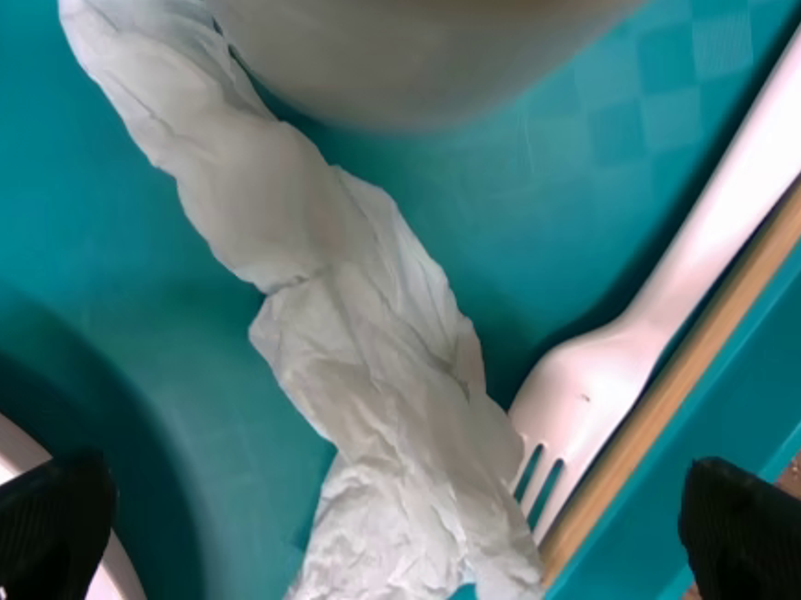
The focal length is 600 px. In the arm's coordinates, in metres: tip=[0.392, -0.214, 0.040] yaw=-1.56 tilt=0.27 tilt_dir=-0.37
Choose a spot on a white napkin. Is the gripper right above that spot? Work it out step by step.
White napkin: at (363, 335)
Spot straight below the gripper: (386, 440)
Gap right in the picture ~ -0.004 m
Gap up in the picture ~ 0.018 m
Picture right, in the arm's axes = (cos(yaw), sin(yaw)) = (cos(-1.56), sin(-1.56)) = (0.011, -1.000)
Picture up, in the arm's axes = (-sin(yaw), cos(yaw)) = (1.000, 0.011)
Move = gap right * picture right + gap up * picture up = -0.004 * (0.011, -1.000) + 0.018 * (1.000, 0.011) = (0.018, 0.004) m
Goal = tip + move = (0.392, -0.214) + (0.018, 0.004) = (0.410, -0.210) m
Distance to move = sqrt(0.018**2 + 0.004**2) = 0.018 m
Lined up (within 0.02 m)? 0.018 < 0.02, so yes
